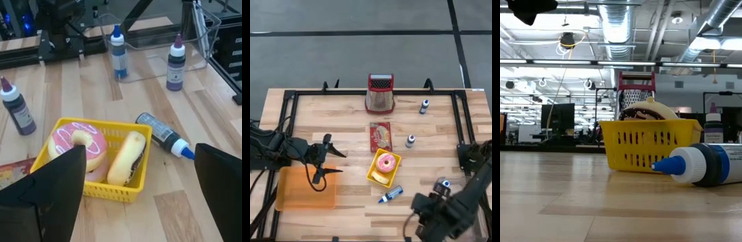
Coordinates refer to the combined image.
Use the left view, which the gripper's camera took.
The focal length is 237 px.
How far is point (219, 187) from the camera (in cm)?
8.5
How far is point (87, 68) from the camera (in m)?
0.616
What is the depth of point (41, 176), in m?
0.072
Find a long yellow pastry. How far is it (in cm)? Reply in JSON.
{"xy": [127, 158], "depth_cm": 30.0}
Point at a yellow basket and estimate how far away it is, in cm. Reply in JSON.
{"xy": [105, 187], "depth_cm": 29.6}
